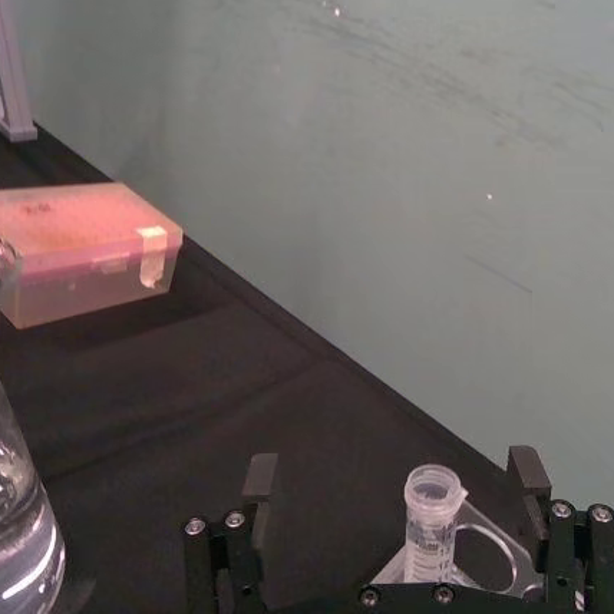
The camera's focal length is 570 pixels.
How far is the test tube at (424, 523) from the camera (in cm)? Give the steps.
Actual size ≈ 1.6 cm
Endpoints: (406, 523), (456, 523)
Apparent size = 456 − 406 = 50 px
Depth = focal length × actual size / apparent size = 570 × 1.6 / 50 = 18.2 cm
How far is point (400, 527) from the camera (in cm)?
32.1
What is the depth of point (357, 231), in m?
0.835
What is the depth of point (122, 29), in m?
1.015
